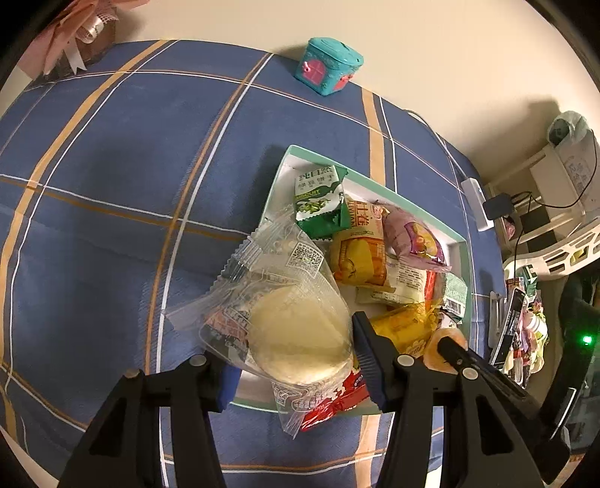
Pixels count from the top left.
**Where in the image can you see a green-rimmed tray? Don't guess: give 'null' if it isn't shown.**
(401,204)

**Give a pixel on the blue plaid cloth, and its distance along the optical axis in mm. Don't guess: give 'null' if it isn't shown.**
(112,187), 161 mm

